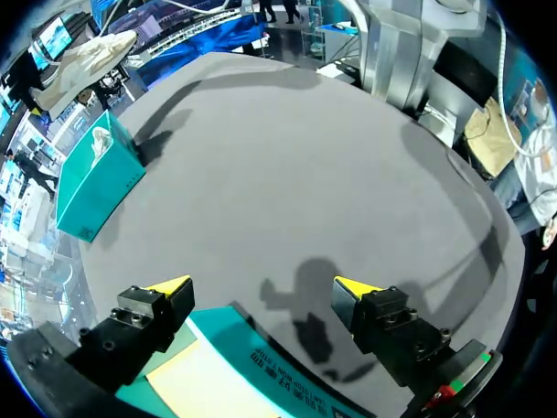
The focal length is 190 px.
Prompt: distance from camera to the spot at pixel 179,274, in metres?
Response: Around 0.312 m.

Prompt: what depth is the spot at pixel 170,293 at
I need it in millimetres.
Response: Close to 76 mm.

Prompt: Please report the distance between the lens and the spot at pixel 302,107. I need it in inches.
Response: It's 17.5 in away.

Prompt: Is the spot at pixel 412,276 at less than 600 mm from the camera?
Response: yes

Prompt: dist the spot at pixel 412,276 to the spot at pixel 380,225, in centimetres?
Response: Around 11.3 cm.

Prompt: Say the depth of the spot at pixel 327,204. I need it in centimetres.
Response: 33.3 cm from the camera.

